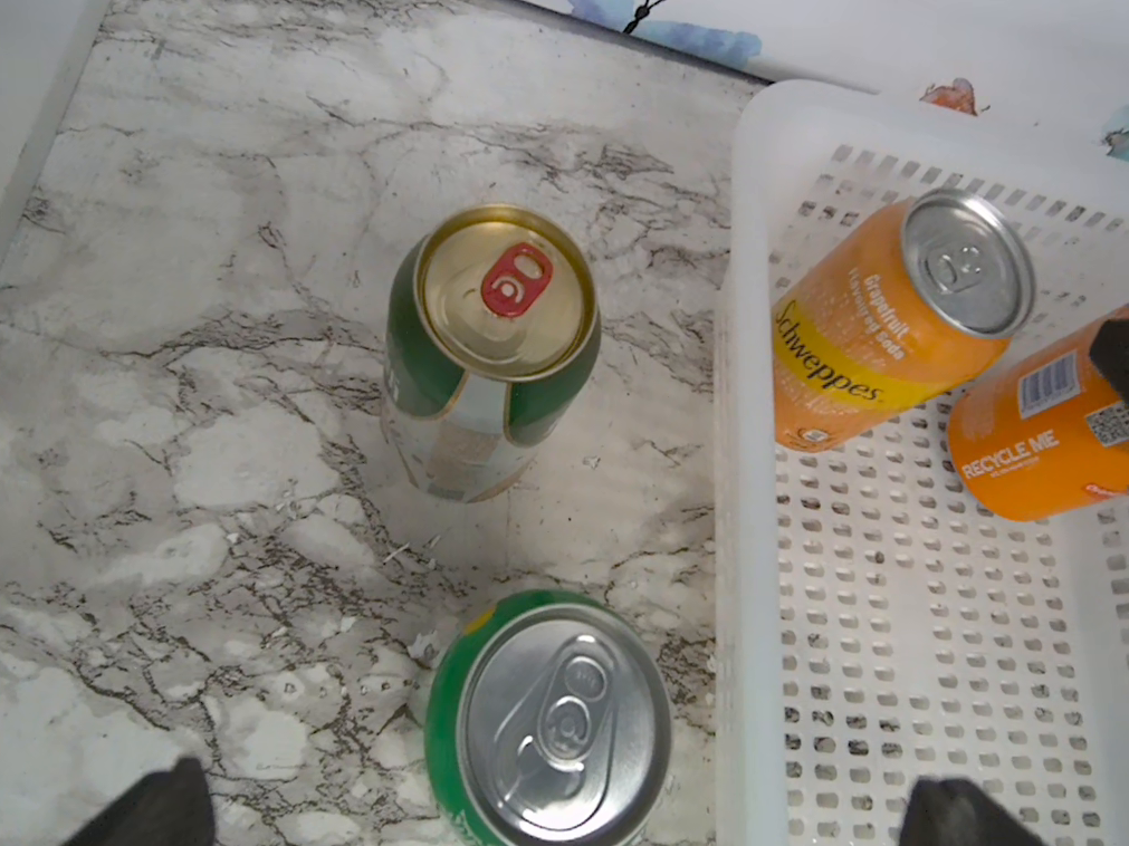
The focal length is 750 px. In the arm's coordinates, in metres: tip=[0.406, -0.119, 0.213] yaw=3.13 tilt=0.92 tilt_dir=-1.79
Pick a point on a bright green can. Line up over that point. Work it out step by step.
Bright green can: pixel (551, 737)
Where the gripper would land: (457, 786)
Gap right in the picture ≈ 0.022 m
Gap up in the picture ≈ 0.009 m
Picture right, in the arm's axes = (cos(yaw), sin(yaw)) = (cos(3.13), sin(3.13)) = (-1.000, 0.012)
Picture up, in the arm's axes = (-sin(yaw), cos(yaw)) = (-0.012, -1.000)
Move = gap right × picture right + gap up × picture up = 0.022 × (-1.000, 0.012) + 0.009 × (-0.012, -1.000) = (-0.022, -0.009) m
Target = tip + move = (0.406, -0.119) + (-0.022, -0.009) = (0.384, -0.128) m
Length of the move = √((-0.022)² + (-0.009)²) = 0.024 m
Lined up before the move (within 0.02 m)? 0.024 ≥ 0.02, so no
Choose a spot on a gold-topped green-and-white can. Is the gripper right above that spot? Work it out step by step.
Gold-topped green-and-white can: pixel (491, 352)
Where the gripper would land: (457, 786)
Gap right in the picture ≈ 0.004 m
Gap up in the picture ≈ 0.101 m
Picture right, in the arm's axes = (cos(yaw), sin(yaw)) = (cos(3.13), sin(3.13)) = (-1.000, 0.012)
Picture up, in the arm's axes = (-sin(yaw), cos(yaw)) = (-0.012, -1.000)
Move = gap right × picture right + gap up × picture up = 0.004 × (-1.000, 0.012) + 0.101 × (-0.012, -1.000) = (-0.005, -0.101) m
Target = tip + move = (0.406, -0.119) + (-0.005, -0.101) = (0.401, -0.220) m
Length of the move = √((-0.005)² + (-0.101)²) = 0.101 m
Lined up (within 0.02 m)? 0.101 ≥ 0.02, so no
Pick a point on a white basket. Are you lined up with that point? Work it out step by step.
White basket: pixel (748, 516)
Where the gripper would land: (457, 786)
Gap right in the picture ≈ 0.083 m
Gap up in the picture ≈ 0.065 m
Picture right, in the arm's axes = (cos(yaw), sin(yaw)) = (cos(3.13), sin(3.13)) = (-1.000, 0.012)
Picture up, in the arm's axes = (-sin(yaw), cos(yaw)) = (-0.012, -1.000)
Move = gap right × picture right + gap up × picture up = 0.083 × (-1.000, 0.012) + 0.065 × (-0.012, -1.000) = (-0.084, -0.064) m
Target = tip + move = (0.406, -0.119) + (-0.084, -0.064) = (0.322, -0.183) m
Length of the move = √((-0.084)² + (-0.064)²) = 0.106 m
Lined up (within 0.02 m)? 0.106 ≥ 0.02, so no
